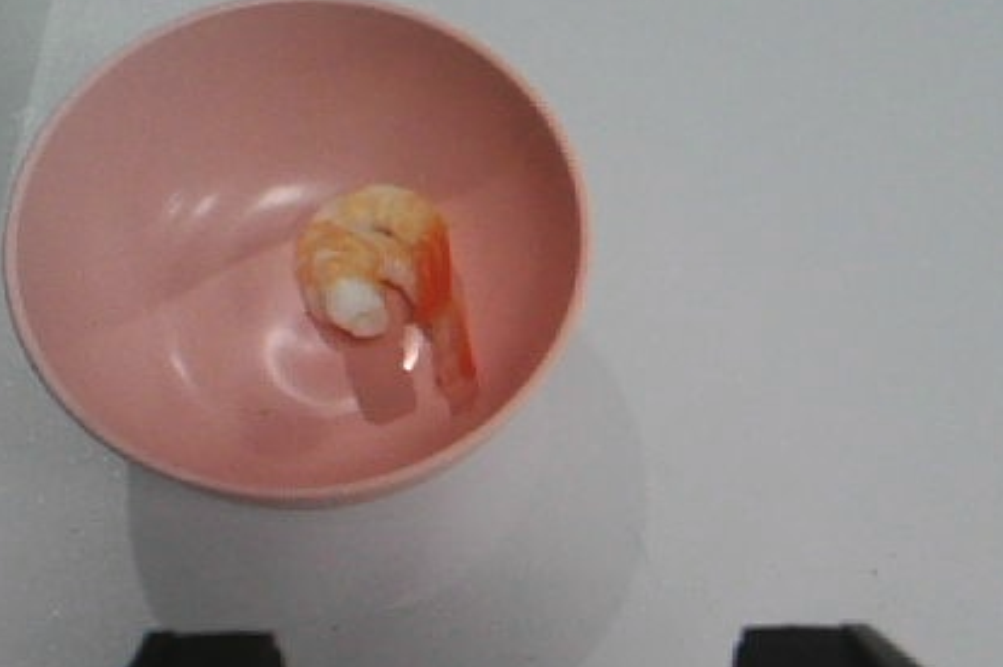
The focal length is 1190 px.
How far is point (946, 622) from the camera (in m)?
0.311
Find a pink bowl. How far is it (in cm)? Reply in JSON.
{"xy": [170, 184], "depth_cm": 31.3}
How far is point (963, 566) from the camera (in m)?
0.316
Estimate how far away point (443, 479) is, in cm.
32.0
